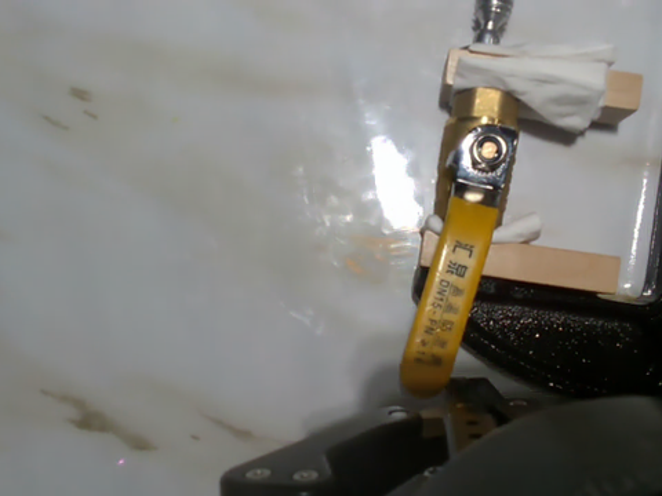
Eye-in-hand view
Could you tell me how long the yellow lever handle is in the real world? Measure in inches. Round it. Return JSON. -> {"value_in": 3}
